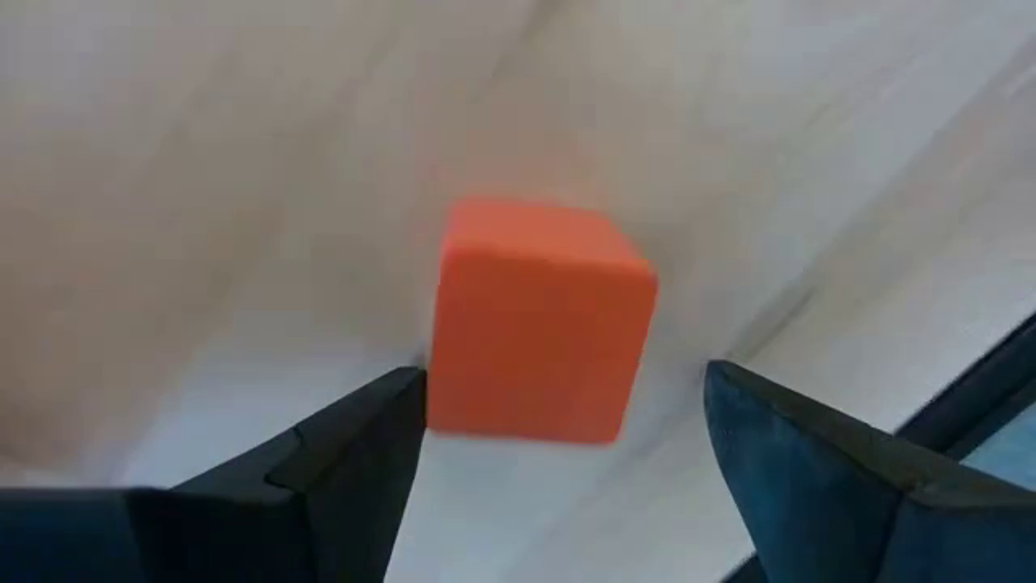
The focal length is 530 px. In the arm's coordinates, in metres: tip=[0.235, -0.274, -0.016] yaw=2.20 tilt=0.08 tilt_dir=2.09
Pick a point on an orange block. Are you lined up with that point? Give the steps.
Orange block: pixel (539, 318)
Where the gripper would land: (569, 387)
Error right in the picture ≈ -0.009 m
Error up in the picture ≈ 0.028 m
Picture right, in the arm's axes = (cos(yaw), sin(yaw)) = (cos(2.20), sin(2.20)) = (-0.589, 0.808)
Picture up, in the arm's axes = (-sin(yaw), cos(yaw)) = (-0.808, -0.589)
Move = error right × picture right + error up × picture up = -0.009 × (-0.589, 0.808) + 0.028 × (-0.808, -0.589) = (-0.017, -0.024) m
Target = tip + move = (0.235, -0.274) + (-0.017, -0.024) = (0.218, -0.298) m
Length of the move = √((-0.017)² + (-0.024)²) = 0.029 m
Lined up (within 0.02 m)? 0.029 ≥ 0.02, so no
